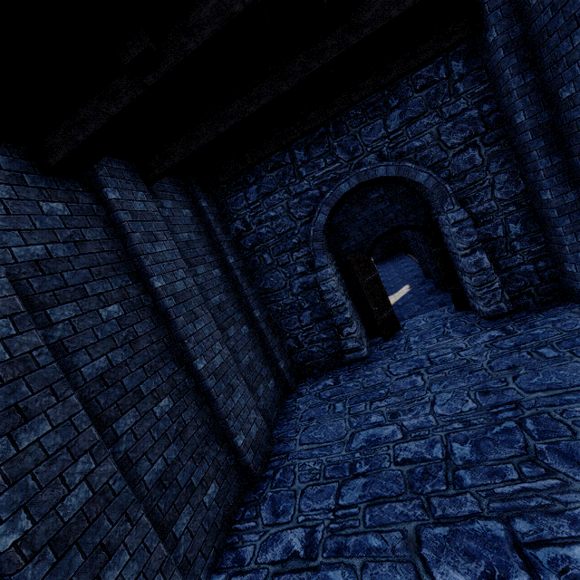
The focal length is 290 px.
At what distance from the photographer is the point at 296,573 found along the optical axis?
11.0 feet

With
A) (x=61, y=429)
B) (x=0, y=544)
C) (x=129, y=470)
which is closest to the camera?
(x=0, y=544)

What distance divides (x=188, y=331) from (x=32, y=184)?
2789mm

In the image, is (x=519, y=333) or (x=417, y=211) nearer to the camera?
(x=519, y=333)

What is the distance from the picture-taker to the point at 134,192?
4941mm

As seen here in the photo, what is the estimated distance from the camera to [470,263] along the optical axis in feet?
20.8

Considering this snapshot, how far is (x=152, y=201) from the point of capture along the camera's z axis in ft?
17.4

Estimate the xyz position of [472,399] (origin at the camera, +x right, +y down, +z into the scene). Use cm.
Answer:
(296, 177, 470)

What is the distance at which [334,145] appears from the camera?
21.8ft

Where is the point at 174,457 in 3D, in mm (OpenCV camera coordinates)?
(-1574, 2278, 3951)

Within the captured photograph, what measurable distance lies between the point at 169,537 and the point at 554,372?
5859mm

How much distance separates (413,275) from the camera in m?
13.7

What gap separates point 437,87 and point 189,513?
28.2 ft

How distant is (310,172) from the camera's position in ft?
22.6

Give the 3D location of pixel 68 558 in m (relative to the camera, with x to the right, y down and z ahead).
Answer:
(-1.88, 2.27, 2.46)

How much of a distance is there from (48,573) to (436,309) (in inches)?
361

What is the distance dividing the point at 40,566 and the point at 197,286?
4227 millimetres

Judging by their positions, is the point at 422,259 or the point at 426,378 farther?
the point at 422,259

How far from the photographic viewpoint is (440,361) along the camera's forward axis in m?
6.09

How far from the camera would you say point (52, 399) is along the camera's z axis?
9.11ft

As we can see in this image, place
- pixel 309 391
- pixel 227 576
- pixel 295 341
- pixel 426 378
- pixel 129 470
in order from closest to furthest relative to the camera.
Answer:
pixel 129 470 < pixel 227 576 < pixel 426 378 < pixel 309 391 < pixel 295 341

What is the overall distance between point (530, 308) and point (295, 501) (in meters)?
6.31

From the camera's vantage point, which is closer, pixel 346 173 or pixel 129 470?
pixel 129 470
